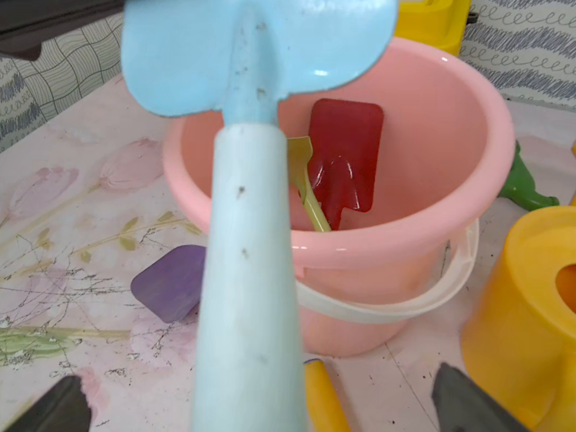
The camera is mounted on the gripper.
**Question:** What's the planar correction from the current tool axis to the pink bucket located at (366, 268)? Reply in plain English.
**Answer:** In the tool frame, pointing the fingers straight at the pink bucket located at (366, 268) calls for a shift of 50 millimeters to the right and 24 millimeters down.

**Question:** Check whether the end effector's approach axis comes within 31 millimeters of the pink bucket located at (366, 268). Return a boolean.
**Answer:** False

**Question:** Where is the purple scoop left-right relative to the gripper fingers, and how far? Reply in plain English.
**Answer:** The horizontal offset in the image from the tool tip to the purple scoop is 91 millimeters to the left.

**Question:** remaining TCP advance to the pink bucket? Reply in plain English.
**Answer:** The approach-axis offset between the TCP and the pink bucket is 77 millimeters.

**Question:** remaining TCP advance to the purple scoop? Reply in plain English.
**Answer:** Projected onto the approach axis, the distance from the fingertips to the purple scoop comes to 225 millimeters.

